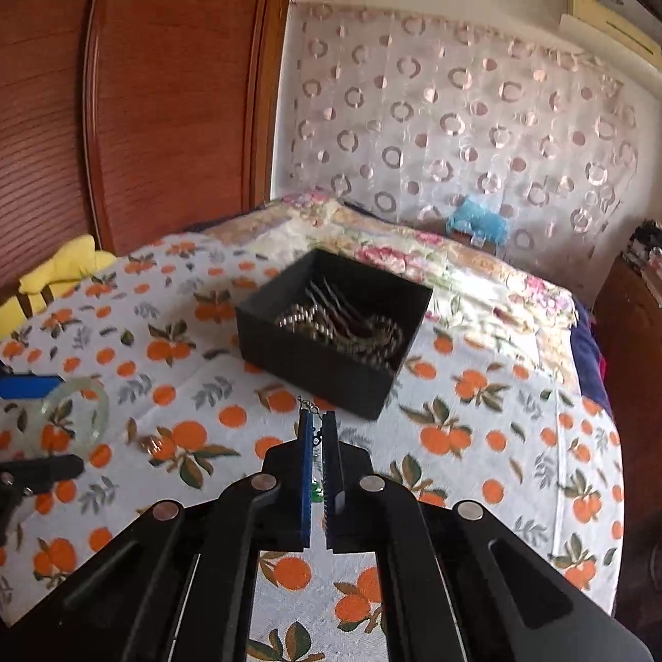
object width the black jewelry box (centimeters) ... 15
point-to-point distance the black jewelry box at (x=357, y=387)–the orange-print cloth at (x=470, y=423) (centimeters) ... 11
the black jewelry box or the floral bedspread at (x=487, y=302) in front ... black jewelry box
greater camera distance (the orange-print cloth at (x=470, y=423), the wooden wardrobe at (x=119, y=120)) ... wooden wardrobe
